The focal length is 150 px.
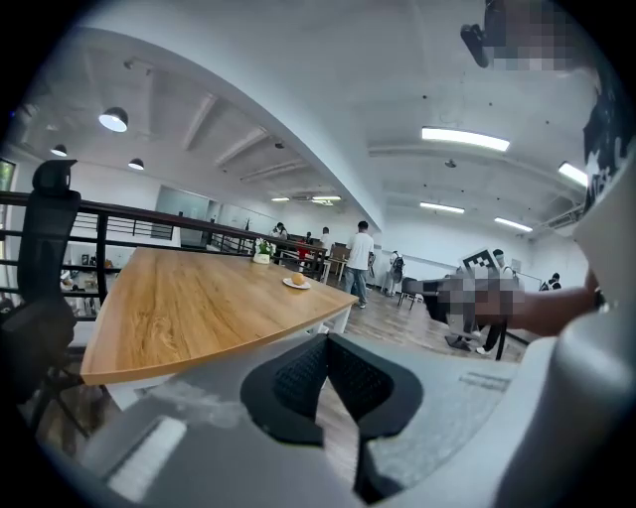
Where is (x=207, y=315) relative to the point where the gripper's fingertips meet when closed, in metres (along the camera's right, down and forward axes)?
(-0.298, 0.094, 0.204)

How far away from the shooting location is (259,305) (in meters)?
0.465

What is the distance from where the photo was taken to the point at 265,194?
6463 millimetres

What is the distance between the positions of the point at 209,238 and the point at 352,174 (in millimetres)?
6005

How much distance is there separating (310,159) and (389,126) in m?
1.823

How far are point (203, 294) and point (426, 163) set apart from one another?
13.658ft

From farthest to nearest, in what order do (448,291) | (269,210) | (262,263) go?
(269,210) → (262,263) → (448,291)

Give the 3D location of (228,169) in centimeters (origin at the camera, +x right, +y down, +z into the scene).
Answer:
(-387.2, -366.2, 512.2)

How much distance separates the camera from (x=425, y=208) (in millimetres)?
4325

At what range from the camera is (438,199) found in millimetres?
3740

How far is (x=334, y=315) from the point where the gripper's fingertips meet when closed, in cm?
56.8

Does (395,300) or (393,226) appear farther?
(393,226)

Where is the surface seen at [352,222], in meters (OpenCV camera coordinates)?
(1.191, -1.327, 5.640)

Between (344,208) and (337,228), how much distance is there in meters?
0.850

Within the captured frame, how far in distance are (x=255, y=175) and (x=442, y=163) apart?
20.427 feet

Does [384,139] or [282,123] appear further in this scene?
[384,139]

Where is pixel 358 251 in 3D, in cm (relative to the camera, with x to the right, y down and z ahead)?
(66.1, -9.9, 264.3)

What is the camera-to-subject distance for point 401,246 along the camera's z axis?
15.530 feet

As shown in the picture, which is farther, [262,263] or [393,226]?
[393,226]

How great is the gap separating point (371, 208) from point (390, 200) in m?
1.639

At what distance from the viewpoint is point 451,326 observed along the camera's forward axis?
8.89 inches

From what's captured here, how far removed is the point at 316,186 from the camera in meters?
5.520

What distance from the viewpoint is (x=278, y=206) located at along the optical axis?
22.138 ft

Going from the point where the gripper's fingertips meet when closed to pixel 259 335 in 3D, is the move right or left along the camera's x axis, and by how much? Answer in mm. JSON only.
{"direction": "left", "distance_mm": 152}

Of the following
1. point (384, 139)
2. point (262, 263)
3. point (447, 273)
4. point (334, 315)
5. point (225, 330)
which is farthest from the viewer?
point (447, 273)

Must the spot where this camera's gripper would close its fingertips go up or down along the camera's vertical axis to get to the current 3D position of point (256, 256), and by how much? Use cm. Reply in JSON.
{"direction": "up", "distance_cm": 5.8}

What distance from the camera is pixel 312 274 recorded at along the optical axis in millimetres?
2564
